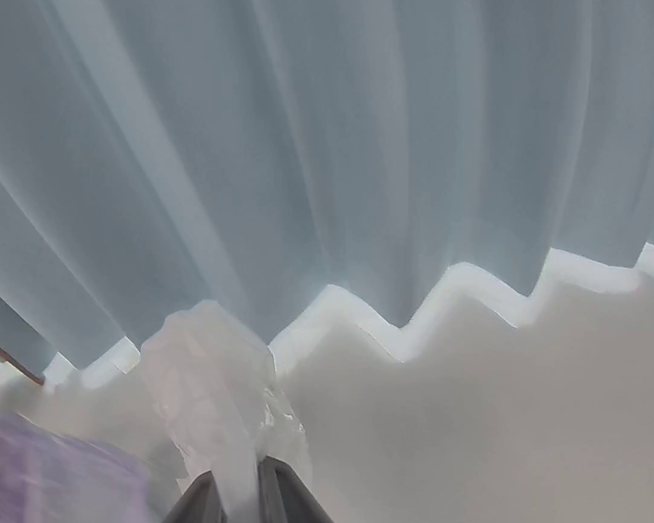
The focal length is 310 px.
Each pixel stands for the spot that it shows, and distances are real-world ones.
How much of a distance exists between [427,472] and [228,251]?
1.089 ft

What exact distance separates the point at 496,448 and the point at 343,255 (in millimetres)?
318

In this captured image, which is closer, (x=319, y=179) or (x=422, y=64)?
(x=422, y=64)

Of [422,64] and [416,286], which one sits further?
[416,286]

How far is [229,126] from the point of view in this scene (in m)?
0.29

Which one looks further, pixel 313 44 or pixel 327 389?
pixel 327 389

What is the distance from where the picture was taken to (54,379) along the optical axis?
48.4 cm

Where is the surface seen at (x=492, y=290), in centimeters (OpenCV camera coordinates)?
(25.8, 3.8, 46.9)

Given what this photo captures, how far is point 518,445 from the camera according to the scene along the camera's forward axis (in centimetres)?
29.6

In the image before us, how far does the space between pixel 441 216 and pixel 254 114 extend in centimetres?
24.7

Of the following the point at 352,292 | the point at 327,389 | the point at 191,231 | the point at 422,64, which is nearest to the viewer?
the point at 422,64

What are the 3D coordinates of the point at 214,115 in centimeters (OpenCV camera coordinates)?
(-9.9, -14.2, 27.2)

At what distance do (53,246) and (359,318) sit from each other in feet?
1.43

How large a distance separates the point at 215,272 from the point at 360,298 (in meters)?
0.23

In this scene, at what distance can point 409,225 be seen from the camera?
34.4 cm

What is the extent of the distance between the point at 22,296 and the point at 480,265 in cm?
74.8

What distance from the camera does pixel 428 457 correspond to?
0.31 metres

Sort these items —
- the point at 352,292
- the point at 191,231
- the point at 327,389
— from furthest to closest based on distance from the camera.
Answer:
the point at 352,292 → the point at 327,389 → the point at 191,231

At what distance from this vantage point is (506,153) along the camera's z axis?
370 millimetres

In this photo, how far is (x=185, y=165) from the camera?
0.27 metres

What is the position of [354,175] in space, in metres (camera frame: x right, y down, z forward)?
(0.032, -0.098, 0.361)

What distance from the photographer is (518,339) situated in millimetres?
399

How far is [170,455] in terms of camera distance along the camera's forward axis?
36.0cm
